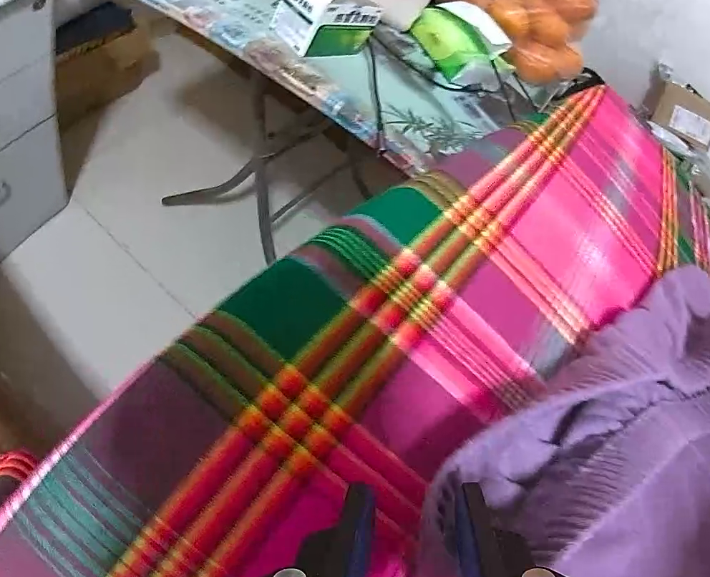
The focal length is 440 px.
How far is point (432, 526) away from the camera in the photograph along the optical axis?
0.388 ft

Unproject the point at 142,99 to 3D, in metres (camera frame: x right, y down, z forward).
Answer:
(-0.604, -0.553, 1.068)

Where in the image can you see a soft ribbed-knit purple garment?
(659, 462)

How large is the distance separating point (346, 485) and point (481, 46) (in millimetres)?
567

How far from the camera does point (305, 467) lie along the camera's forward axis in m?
0.134

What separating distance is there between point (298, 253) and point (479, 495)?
114 mm

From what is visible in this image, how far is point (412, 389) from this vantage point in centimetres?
16.2

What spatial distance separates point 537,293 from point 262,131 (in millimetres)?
608

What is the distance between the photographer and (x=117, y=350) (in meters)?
0.765

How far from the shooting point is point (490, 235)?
222 mm

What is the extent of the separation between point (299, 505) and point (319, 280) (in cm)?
8.2

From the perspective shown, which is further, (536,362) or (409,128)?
(409,128)

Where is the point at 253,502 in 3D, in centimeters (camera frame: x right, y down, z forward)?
(-3.3, 6.3, 12.2)

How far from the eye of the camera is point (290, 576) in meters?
0.072

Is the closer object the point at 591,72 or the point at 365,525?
the point at 365,525

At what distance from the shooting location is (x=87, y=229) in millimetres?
851

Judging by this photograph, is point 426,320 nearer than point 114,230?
Yes

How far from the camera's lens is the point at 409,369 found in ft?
0.544
